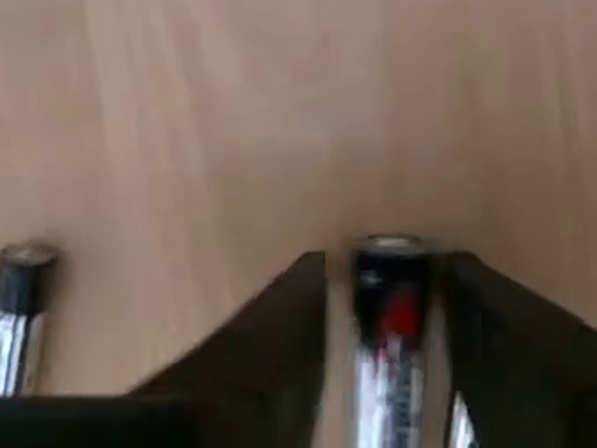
**Question:** How far away from the viewer does the red label seen at [391, 324] sit (millimetres)? Answer in JSON.
**Answer:** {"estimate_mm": 95}

**Question:** Alignment to the red label seen at [391, 324], two components please: lateral and vertical. Answer in millimetres. Answer in JSON. Positive means right and down.
**Answer:** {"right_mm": -2, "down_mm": 0}

